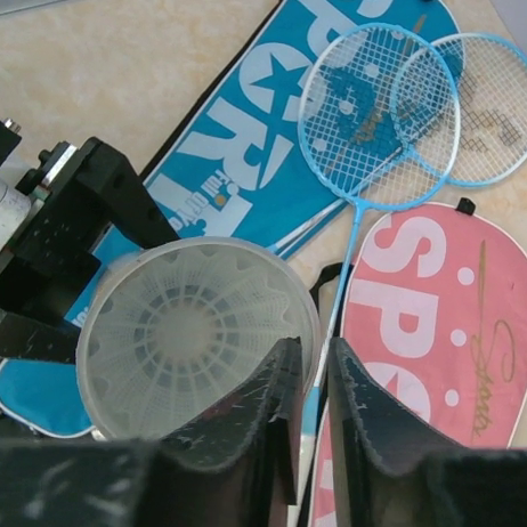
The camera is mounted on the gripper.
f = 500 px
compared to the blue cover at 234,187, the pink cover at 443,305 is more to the right in this shot.
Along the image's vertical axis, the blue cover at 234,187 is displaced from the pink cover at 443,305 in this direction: up.
